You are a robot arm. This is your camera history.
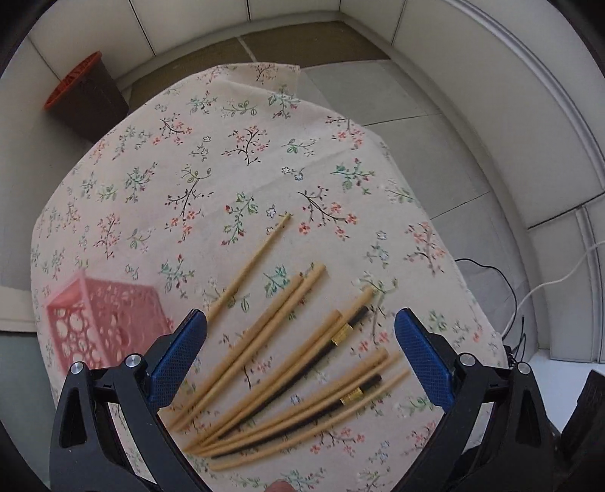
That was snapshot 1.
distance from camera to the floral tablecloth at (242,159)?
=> 22.6 centimeters
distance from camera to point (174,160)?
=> 22.2 centimeters
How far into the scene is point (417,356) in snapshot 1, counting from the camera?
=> 8.5 centimeters
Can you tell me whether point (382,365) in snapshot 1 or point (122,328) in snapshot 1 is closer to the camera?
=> point (122,328) in snapshot 1
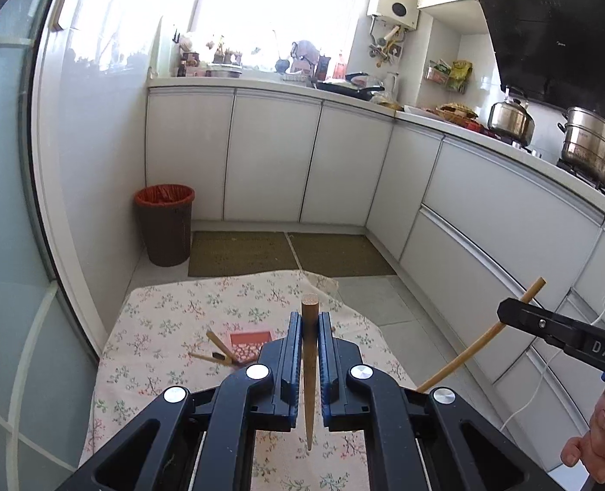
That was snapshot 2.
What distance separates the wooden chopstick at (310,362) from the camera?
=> 12.4 centimeters
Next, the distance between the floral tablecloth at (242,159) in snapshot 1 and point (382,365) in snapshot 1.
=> 24.2 centimeters
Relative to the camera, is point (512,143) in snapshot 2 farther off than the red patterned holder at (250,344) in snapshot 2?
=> yes
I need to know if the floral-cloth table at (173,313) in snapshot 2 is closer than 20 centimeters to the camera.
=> no
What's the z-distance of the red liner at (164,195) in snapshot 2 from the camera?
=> 106.3 centimeters
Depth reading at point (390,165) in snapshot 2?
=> 127.7 centimeters
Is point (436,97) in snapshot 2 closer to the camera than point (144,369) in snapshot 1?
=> no
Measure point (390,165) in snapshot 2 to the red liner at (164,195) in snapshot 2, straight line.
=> 110.1 centimeters
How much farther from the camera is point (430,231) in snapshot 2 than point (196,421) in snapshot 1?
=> 83.9 centimeters
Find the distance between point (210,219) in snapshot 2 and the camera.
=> 128.5 centimeters
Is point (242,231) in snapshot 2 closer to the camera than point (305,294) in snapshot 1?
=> no
